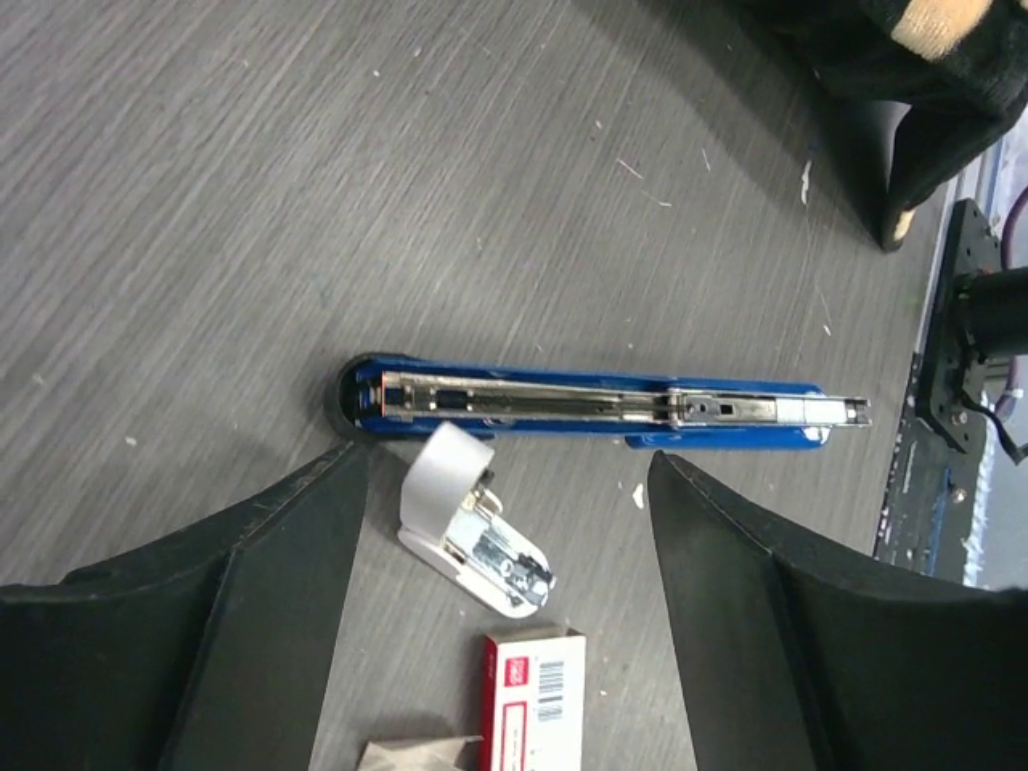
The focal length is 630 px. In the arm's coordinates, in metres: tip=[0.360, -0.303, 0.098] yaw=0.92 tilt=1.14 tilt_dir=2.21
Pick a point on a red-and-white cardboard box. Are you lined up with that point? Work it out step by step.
Red-and-white cardboard box: at (534, 710)
Spot straight below the gripper: (483, 461)
Gap right in the image ≈ 0.054 m
Gap up in the image ≈ -0.082 m
Image right, in the arm's axes = (cos(yaw), sin(yaw)) = (cos(0.92), sin(0.92)) = (0.606, 0.796)
Image up, in the arm's axes = (-sin(yaw), cos(yaw)) = (-0.796, 0.606)
Move = gap right × image right + gap up × image up = 0.054 × (0.606, 0.796) + (-0.082) × (-0.796, 0.606) = (0.098, -0.007) m
Goal = tip + move = (0.360, -0.303) + (0.098, -0.007) = (0.458, -0.310) m
Distance to move = √(0.098² + (-0.007)²) = 0.098 m
Lined up (within 0.02 m)? 0.098 ≥ 0.02, so no
